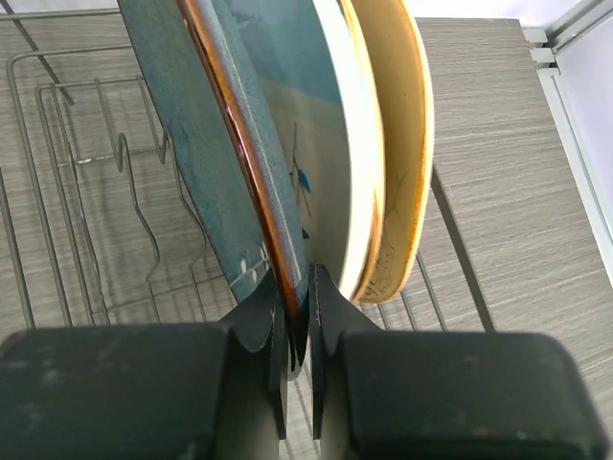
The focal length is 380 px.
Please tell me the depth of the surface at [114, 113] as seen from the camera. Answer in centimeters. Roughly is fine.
30 cm
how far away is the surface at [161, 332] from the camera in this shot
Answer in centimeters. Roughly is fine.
3 cm
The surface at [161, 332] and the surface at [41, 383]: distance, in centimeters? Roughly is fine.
1 cm
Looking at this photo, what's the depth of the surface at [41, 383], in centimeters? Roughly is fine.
3 cm
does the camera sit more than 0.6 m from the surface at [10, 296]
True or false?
false
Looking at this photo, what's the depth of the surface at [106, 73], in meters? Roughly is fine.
0.31 m
